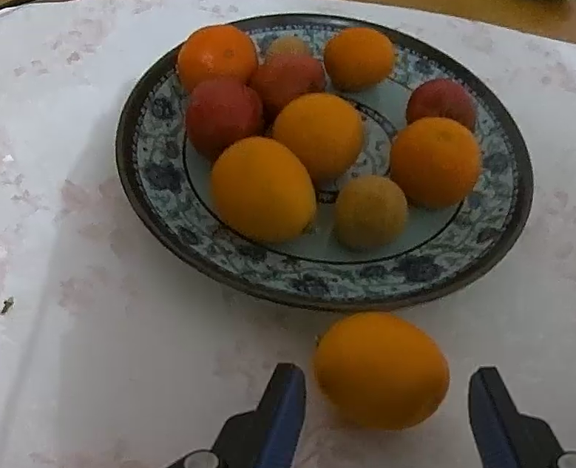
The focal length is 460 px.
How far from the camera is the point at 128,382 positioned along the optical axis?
0.439ft

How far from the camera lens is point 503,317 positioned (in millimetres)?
155

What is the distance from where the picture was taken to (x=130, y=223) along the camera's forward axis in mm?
168

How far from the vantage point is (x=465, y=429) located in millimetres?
130

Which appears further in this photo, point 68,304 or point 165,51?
point 165,51

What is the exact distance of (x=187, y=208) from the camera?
6.44 inches

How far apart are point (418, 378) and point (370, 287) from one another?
0.130 ft

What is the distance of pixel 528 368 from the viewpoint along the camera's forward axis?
14.3cm

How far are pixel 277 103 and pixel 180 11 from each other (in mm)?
150

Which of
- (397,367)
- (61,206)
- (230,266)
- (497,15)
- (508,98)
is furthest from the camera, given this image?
(497,15)

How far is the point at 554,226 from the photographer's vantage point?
0.18 m

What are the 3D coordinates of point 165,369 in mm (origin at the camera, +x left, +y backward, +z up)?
(40, -137, -42)

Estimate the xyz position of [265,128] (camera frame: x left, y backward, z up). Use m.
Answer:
(0.010, -0.179, 0.042)

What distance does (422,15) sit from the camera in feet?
0.96

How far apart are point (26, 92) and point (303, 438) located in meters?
0.22

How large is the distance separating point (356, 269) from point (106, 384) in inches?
3.66

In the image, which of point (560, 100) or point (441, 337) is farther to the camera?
point (560, 100)

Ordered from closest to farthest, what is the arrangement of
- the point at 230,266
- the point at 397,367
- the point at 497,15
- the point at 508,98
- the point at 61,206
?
the point at 397,367 < the point at 230,266 < the point at 61,206 < the point at 508,98 < the point at 497,15

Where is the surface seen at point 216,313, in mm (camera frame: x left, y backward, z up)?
(24, -149, -26)

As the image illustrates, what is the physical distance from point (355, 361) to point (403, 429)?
0.091 ft

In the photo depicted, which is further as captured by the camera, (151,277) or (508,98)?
(508,98)

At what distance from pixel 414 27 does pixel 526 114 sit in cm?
10.0

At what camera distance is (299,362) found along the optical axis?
142mm
